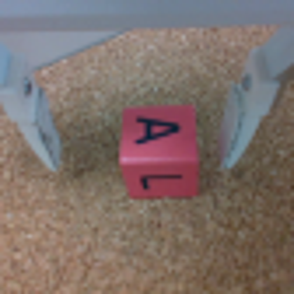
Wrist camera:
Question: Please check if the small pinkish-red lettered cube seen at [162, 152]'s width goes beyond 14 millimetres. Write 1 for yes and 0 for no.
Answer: 1

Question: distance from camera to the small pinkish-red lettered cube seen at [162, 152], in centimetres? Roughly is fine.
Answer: 17

